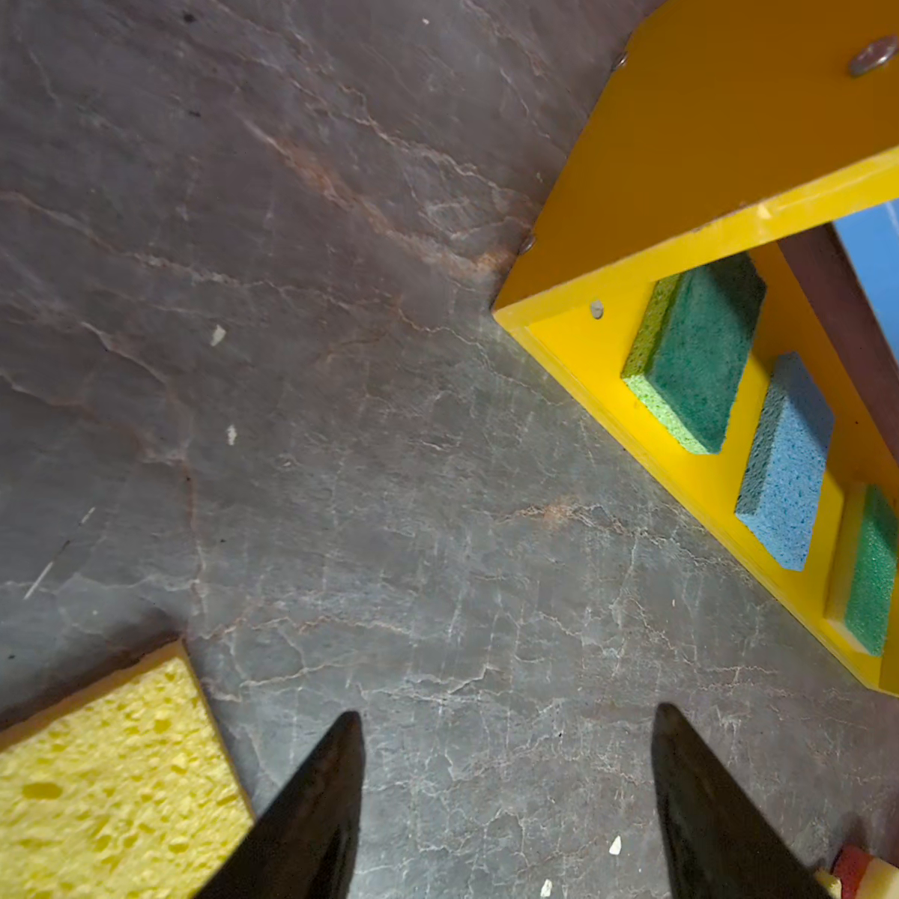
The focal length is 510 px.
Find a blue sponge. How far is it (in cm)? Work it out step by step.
Location: (776, 510)
Edge pixels: (768, 550), (804, 366)
Size in the image = sqrt((804 - 768)^2 + (550 - 366)^2) = 187 px
Real size ≈ 12.4 cm
Distance from the camera = focal length * real size / size in the image = 510 * 12.4 / 187 = 33.8 cm
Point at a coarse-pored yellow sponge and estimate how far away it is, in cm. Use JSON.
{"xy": [91, 803], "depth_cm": 12.6}
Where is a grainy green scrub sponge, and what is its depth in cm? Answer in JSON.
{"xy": [701, 313], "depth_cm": 26.9}
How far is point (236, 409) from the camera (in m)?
0.162
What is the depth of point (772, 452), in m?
0.324
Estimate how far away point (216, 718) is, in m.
0.156
